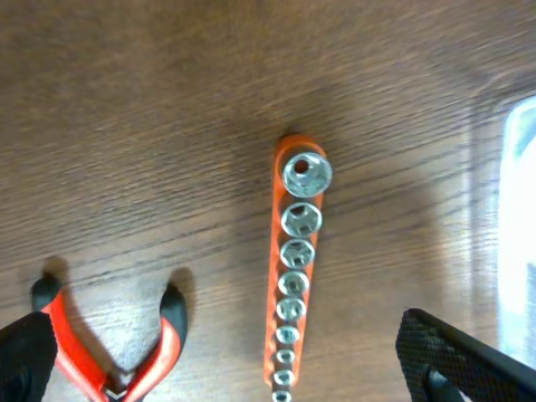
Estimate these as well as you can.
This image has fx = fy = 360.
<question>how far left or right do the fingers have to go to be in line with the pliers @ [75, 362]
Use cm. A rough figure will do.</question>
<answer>Left by 8 centimetres</answer>
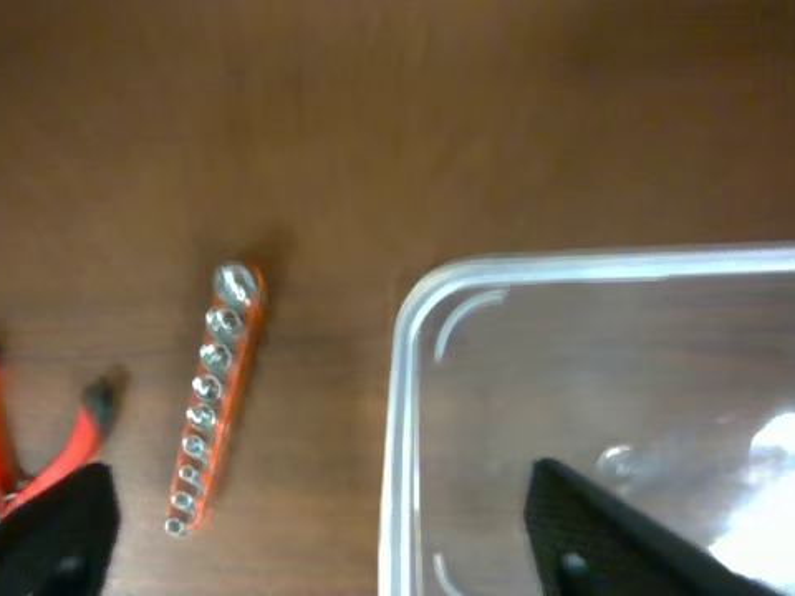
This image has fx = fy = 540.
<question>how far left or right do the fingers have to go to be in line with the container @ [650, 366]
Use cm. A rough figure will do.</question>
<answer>Right by 13 centimetres</answer>
